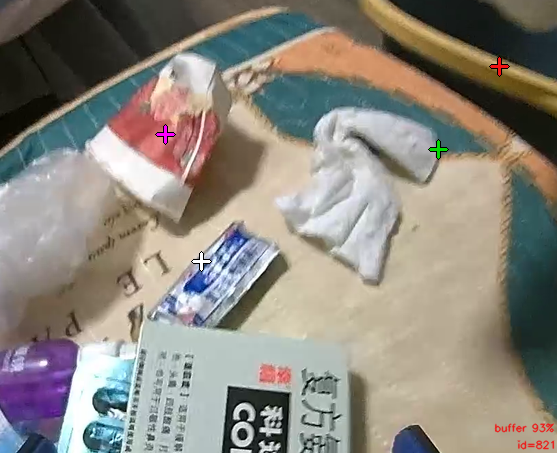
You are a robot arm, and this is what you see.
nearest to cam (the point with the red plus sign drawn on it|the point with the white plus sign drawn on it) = the point with the white plus sign drawn on it
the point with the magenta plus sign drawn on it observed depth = 20.6 cm
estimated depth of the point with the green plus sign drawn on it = 21.5 cm
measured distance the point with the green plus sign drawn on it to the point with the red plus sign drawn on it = 7.3 cm
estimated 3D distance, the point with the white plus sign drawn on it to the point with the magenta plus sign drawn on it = 7.4 cm
